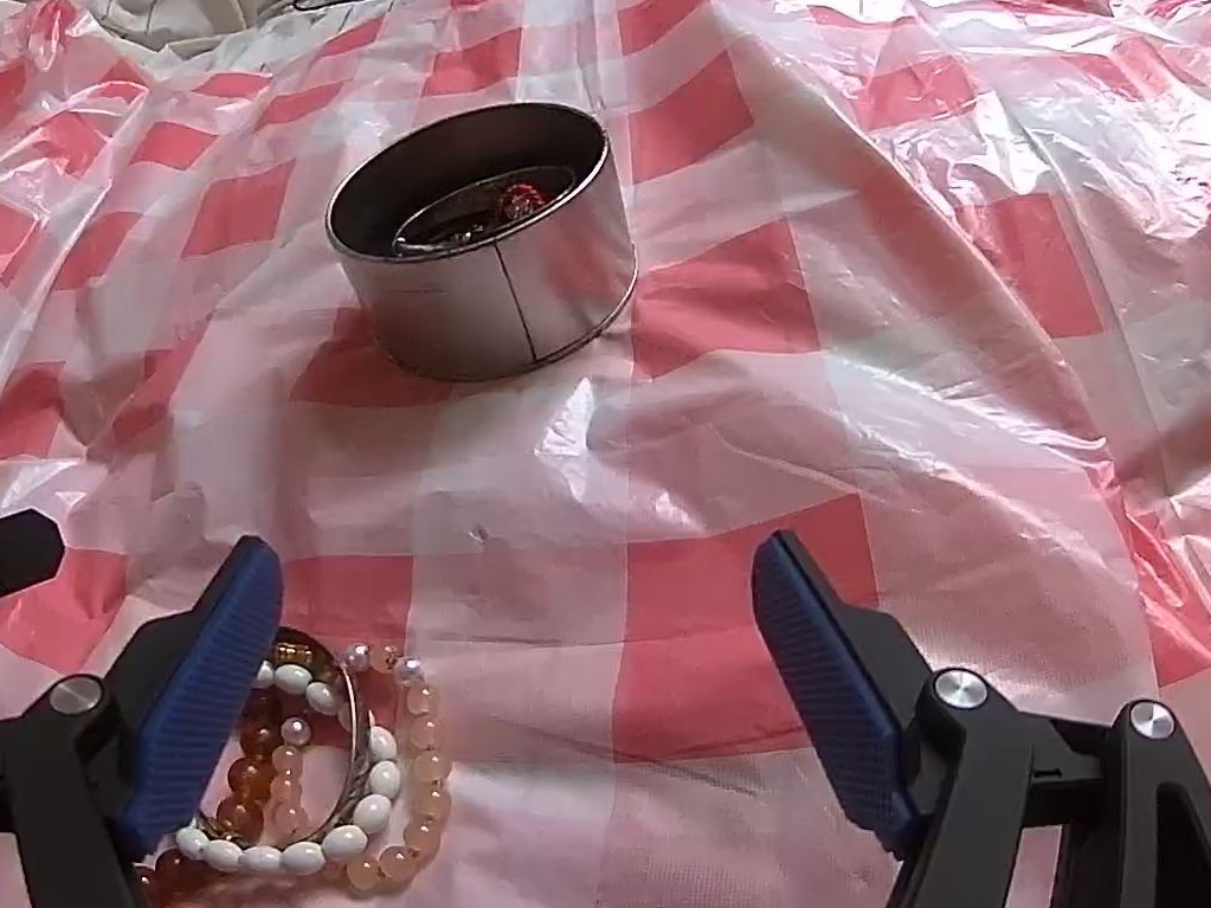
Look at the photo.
distance camera to the tin (cm): 20
breadth of the tin (cm): 9
